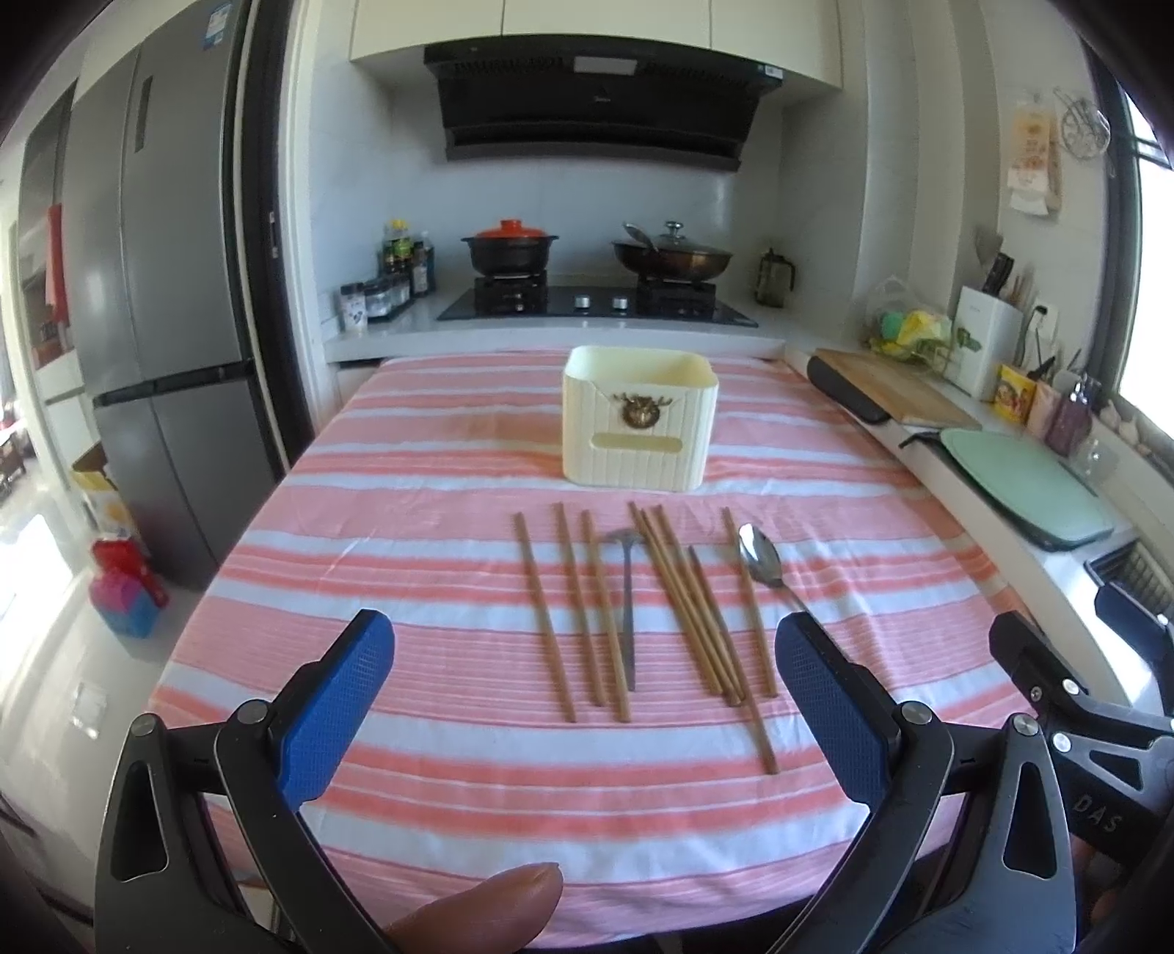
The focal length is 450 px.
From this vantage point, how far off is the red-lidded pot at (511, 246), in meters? 0.987 meters
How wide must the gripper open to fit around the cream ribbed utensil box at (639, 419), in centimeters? 15.6 centimeters
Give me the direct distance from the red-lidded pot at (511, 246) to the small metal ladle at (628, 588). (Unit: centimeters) 93.0 centimeters
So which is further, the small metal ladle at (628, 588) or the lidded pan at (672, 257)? the lidded pan
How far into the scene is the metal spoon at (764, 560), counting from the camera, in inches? 15.4 inches
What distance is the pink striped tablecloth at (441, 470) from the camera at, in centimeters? 52.1 centimeters
